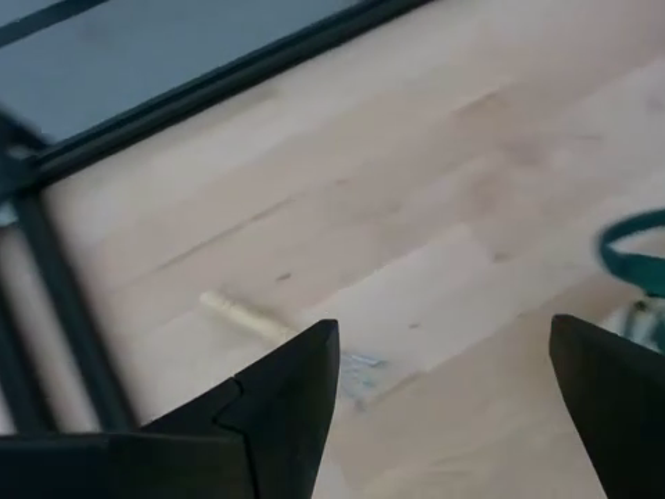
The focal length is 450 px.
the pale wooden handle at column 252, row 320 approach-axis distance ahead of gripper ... 0.232 meters
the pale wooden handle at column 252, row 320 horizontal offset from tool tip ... 0.132 meters left
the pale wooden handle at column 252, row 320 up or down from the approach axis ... down
